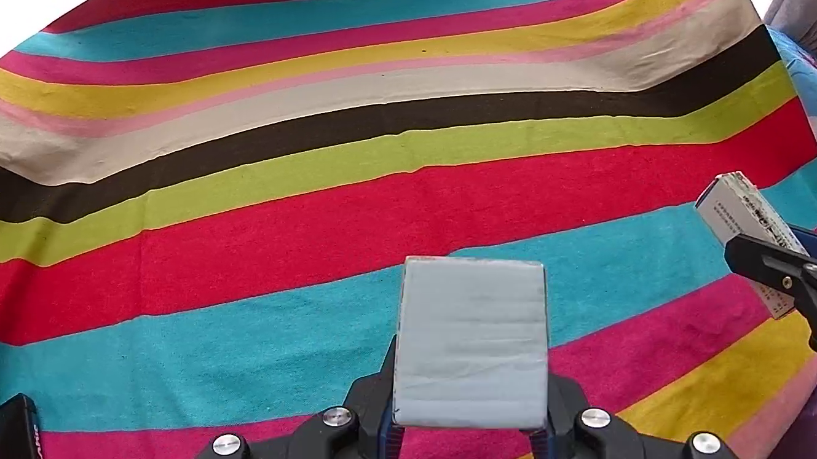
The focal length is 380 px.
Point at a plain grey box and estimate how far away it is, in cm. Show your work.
Pixel: (471, 354)
Edges: (397, 340), (548, 345)
Apparent size = sqrt((548 - 397)^2 + (345 - 340)^2) = 151 px
True size ≈ 3.2 cm
Distance from the camera = focal length * true size / apparent size = 380 * 3.2 / 151 = 8.1 cm
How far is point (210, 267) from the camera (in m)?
0.177
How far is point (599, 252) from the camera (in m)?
0.211
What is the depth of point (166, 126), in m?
0.256
